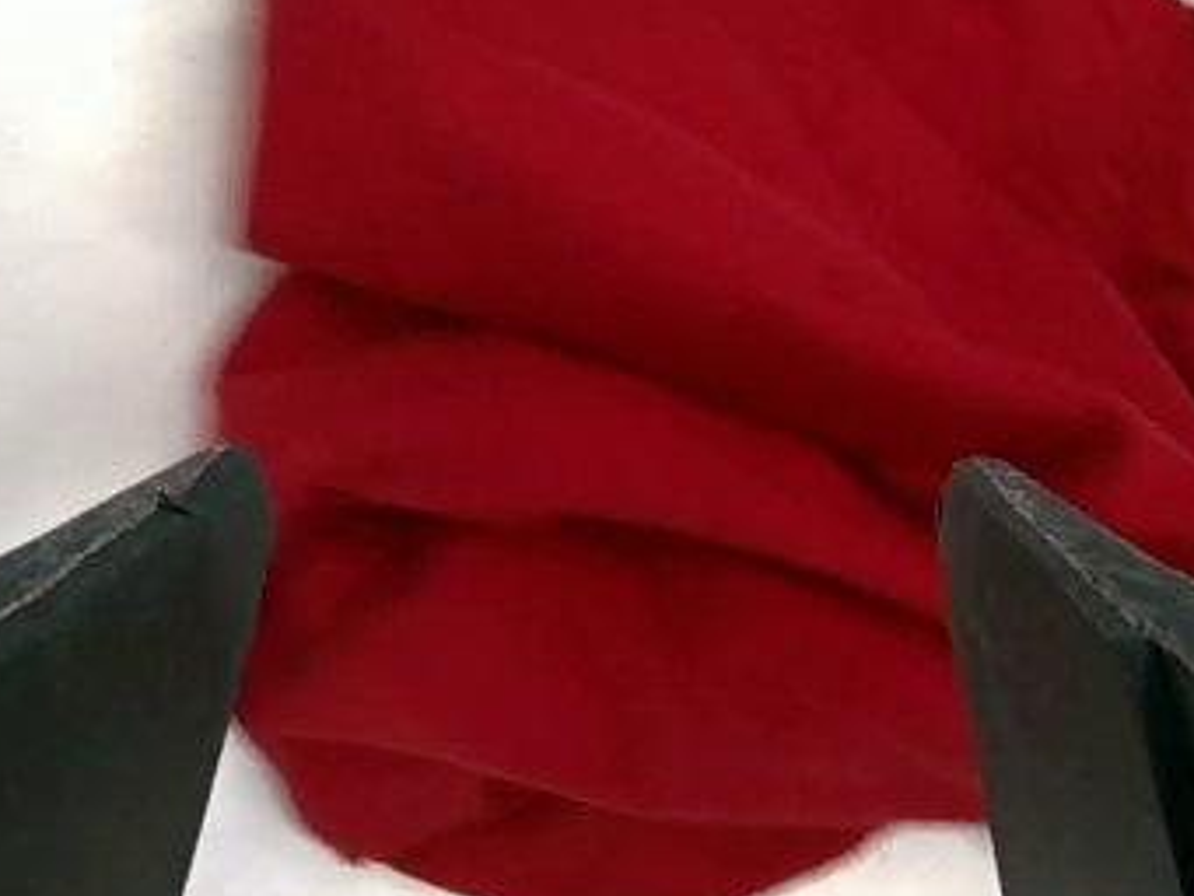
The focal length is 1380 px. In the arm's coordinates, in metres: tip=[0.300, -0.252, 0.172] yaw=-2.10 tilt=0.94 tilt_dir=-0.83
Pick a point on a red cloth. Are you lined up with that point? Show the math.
Red cloth: pixel (754, 159)
Where the gripper would land if lowered straight down: (430, 432)
Offset right in the picture ≈ 0.058 m
Offset up in the picture ≈ 0.048 m
Picture right, in the arm's axes = (cos(yaw), sin(yaw)) = (cos(-2.10), sin(-2.10)) = (-0.505, -0.863)
Picture up, in the arm's axes = (-sin(yaw), cos(yaw)) = (0.863, -0.505)
Move = offset right · picture right + offset up · picture up = 0.058 · (-0.505, -0.863) + 0.048 · (0.863, -0.505) = (0.012, -0.074) m
Target = tip + move = (0.300, -0.252) + (0.012, -0.074) = (0.312, -0.326) m
Distance to move = √(0.012² + (-0.074)²) = 0.075 m
Lined up (within 0.02 m)? 0.075 ≥ 0.02, so no
